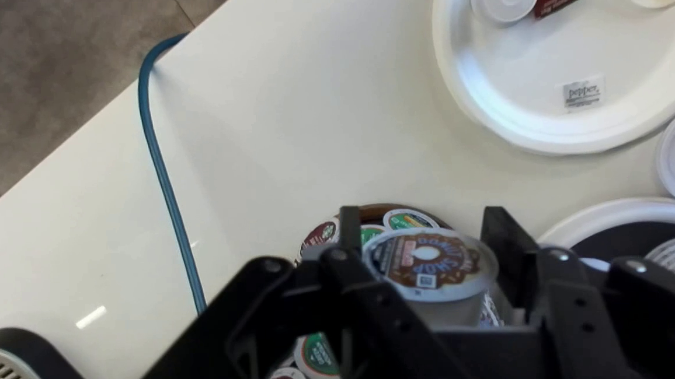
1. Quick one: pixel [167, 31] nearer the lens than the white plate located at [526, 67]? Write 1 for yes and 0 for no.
0
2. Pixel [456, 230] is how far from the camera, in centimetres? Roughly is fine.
I'd say 42cm.
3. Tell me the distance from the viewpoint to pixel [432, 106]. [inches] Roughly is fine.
Pixel [432, 106] sits about 15in away.
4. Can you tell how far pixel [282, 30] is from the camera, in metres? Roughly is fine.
Looks like 0.38m.
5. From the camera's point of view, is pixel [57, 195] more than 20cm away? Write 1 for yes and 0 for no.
1
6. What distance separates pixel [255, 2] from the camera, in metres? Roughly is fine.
About 0.38m.
